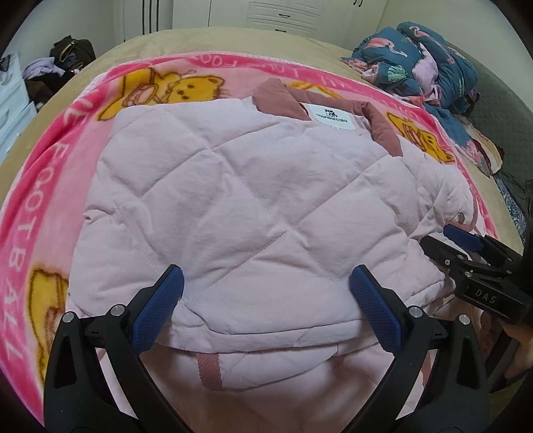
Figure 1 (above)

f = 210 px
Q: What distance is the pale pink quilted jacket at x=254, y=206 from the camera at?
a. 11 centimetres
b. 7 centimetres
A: a
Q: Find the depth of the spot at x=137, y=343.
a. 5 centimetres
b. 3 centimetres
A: a
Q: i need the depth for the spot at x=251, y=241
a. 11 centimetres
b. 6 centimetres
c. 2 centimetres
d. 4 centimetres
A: a
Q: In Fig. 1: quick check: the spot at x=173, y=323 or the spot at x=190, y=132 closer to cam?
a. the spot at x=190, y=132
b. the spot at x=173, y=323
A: b
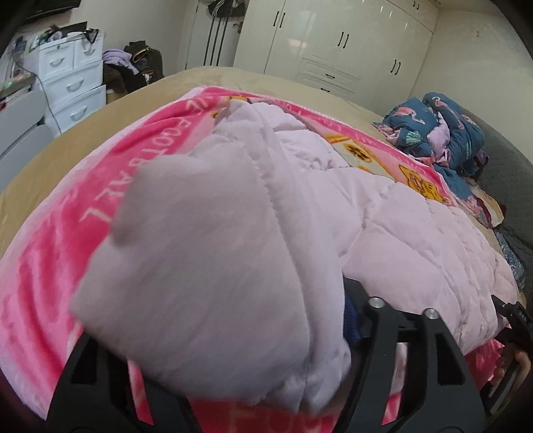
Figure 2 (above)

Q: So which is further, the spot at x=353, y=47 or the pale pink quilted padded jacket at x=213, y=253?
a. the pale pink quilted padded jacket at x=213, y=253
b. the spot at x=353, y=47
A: b
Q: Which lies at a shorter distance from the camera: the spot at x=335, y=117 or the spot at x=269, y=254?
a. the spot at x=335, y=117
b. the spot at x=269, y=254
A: b
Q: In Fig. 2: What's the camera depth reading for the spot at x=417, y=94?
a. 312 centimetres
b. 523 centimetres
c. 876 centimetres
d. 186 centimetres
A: d
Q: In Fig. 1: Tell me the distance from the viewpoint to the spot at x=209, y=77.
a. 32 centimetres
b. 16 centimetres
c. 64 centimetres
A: a
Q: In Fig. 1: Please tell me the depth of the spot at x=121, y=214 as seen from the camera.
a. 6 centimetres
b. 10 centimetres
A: b
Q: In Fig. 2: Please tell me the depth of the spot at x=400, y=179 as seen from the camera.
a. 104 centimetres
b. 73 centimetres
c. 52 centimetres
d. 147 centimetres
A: c
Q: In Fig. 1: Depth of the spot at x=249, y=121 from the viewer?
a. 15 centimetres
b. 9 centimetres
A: a
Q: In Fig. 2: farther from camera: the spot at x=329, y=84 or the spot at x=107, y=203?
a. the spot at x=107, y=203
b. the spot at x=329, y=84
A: b
